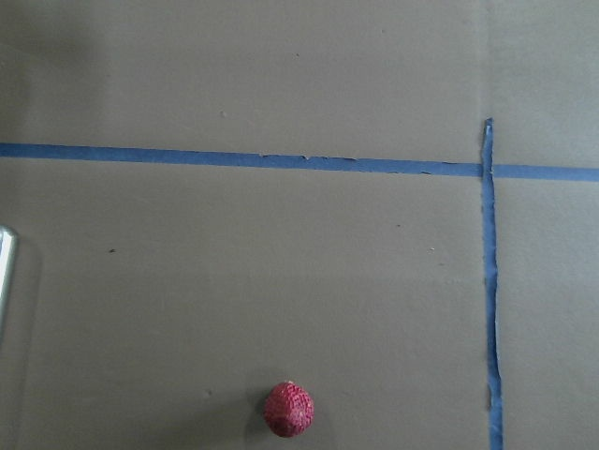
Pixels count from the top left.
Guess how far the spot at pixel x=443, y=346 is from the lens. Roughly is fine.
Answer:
12in
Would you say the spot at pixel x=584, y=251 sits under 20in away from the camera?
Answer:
yes
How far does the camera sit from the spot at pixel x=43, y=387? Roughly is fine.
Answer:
11in
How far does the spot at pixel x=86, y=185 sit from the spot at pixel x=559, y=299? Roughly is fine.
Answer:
13in
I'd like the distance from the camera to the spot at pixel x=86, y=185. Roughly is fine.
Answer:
12in
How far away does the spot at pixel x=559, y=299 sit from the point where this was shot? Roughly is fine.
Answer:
12in
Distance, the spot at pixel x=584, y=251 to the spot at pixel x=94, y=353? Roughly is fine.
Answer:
14in
